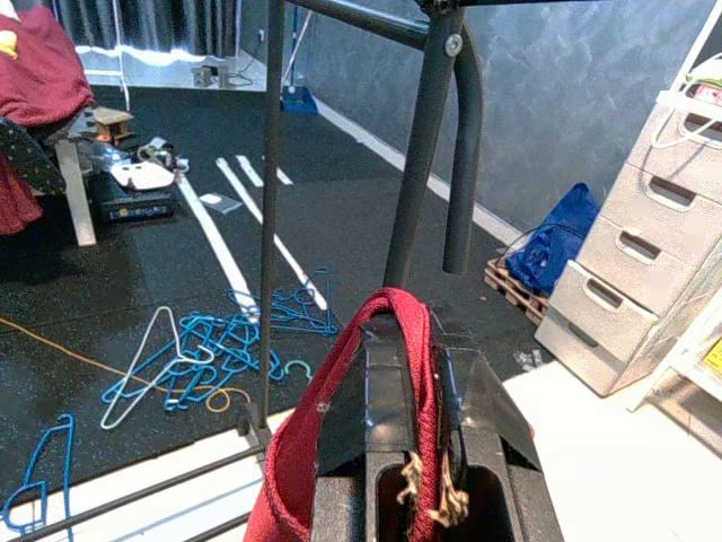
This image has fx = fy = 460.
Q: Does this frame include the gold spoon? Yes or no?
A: No
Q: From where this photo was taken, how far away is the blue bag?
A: I'd say 1.53m.
